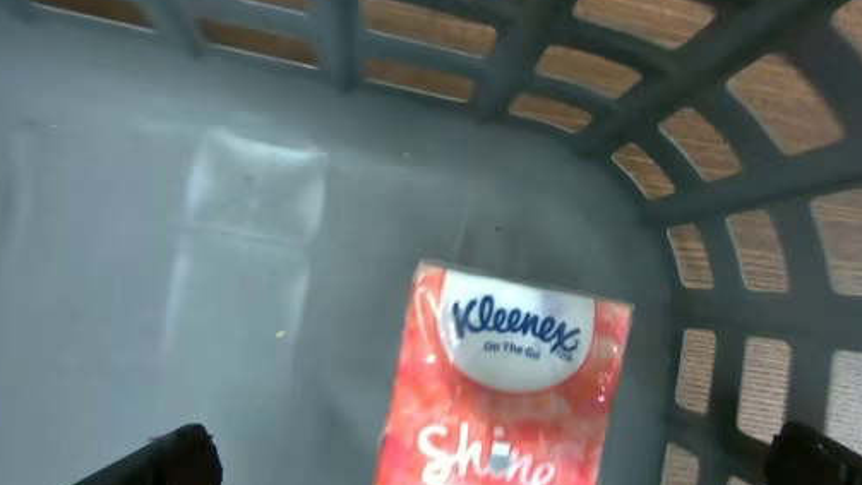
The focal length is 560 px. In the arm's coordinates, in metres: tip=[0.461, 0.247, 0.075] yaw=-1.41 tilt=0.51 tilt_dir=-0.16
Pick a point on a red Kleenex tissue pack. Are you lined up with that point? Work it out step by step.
Red Kleenex tissue pack: pixel (504, 341)
Going straight down, the gripper lands at: (472, 415)
Gap right in the image ~ 0.007 m
Gap up in the image ~ 0.016 m
Image right, in the arm's axes = (cos(yaw), sin(yaw)) = (cos(-1.41), sin(-1.41)) = (0.160, -0.987)
Image up, in the arm's axes = (-sin(yaw), cos(yaw)) = (0.987, 0.160)
Move = gap right * image right + gap up * image up = 0.007 * (0.160, -0.987) + 0.016 * (0.987, 0.160) = (0.017, -0.004) m
Goal = tip + move = (0.461, 0.247) + (0.017, -0.004) = (0.478, 0.243) m
Length of the move = sqrt(0.017**2 + (-0.004)**2) = 0.017 m
Lined up (within 0.02 m)? 0.017 < 0.02, so yes
